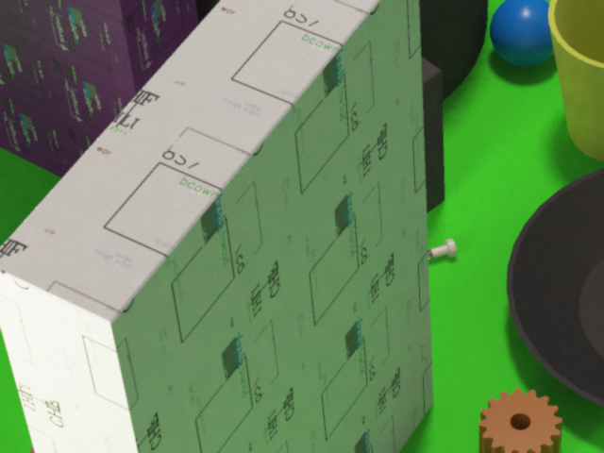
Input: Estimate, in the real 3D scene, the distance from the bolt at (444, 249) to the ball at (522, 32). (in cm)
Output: 14.1 cm.
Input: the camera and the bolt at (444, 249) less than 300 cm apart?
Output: Yes.
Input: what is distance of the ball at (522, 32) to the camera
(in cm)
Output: 121.9 cm.
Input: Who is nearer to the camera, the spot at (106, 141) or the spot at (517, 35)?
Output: The spot at (106, 141).
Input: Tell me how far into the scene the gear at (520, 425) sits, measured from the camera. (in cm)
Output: 107.5 cm.
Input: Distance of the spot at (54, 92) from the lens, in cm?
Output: 115.7 cm.
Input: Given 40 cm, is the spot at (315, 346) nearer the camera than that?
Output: No.
